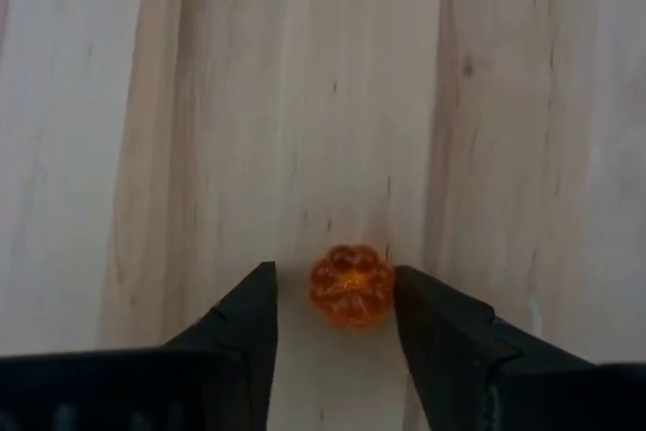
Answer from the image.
Operator: How far does the orange pumpkin trinket lie from the point of view of this shot? Measure in cm. Just the number.
Robot: 10
